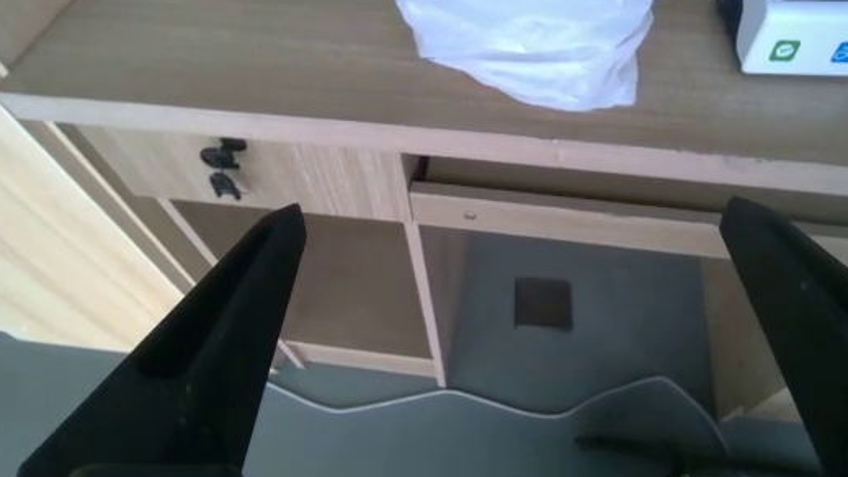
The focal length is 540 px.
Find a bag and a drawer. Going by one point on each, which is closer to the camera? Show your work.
Bag: pixel (528, 13), depth ≈ 33.0 cm
Drawer: pixel (347, 182), depth ≈ 48.7 cm
Depths: 33.0 < 48.7
Closer to the camera: bag
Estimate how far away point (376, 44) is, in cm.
44.6
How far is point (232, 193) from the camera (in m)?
0.483
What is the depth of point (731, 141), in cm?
38.4
